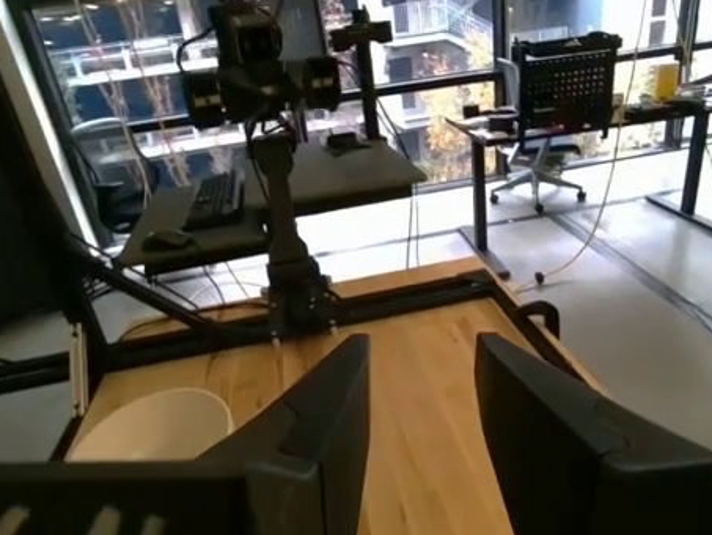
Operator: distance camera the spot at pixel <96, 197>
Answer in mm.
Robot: 3503 millimetres
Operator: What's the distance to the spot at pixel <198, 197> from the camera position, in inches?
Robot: 61 inches
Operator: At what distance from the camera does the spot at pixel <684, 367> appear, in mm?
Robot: 1963 millimetres
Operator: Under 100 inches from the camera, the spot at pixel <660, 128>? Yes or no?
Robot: no
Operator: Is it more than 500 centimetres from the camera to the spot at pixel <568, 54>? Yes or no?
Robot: no
